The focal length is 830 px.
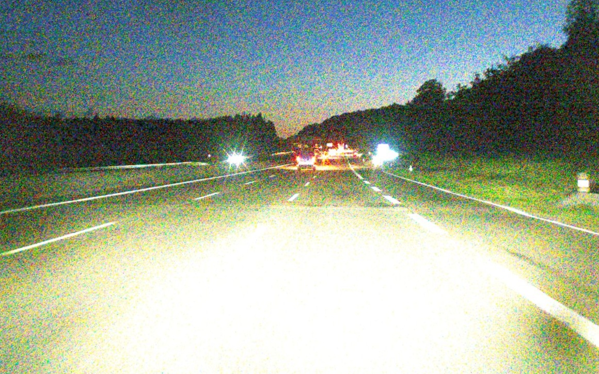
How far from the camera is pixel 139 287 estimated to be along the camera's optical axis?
1034 cm

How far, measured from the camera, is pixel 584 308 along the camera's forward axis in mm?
8867

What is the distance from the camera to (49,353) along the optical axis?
6972 millimetres

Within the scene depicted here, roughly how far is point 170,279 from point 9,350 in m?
3.94

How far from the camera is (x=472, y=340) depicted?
738cm

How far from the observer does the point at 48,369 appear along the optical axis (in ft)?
21.1

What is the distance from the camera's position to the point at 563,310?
876 cm

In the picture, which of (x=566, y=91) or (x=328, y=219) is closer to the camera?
(x=328, y=219)

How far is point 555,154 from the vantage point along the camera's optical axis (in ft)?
142

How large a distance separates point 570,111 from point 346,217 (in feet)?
85.8

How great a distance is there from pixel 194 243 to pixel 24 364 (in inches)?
360

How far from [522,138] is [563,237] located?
3691cm

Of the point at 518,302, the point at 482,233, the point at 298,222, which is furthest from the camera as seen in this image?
the point at 298,222

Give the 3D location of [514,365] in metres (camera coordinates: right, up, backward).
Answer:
(1.67, -1.32, -6.45)

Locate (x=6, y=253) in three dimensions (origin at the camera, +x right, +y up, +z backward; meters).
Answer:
(-4.83, -1.03, -14.13)

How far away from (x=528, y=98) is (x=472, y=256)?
1662 inches

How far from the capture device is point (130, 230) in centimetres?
1815

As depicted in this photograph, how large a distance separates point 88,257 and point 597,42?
4455 centimetres

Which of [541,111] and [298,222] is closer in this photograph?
[298,222]

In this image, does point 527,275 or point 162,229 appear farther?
point 162,229

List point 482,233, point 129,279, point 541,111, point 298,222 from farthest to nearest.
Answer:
point 541,111, point 298,222, point 482,233, point 129,279

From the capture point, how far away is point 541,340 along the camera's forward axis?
24.0ft

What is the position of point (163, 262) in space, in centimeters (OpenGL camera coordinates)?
(-206, -109, -1287)
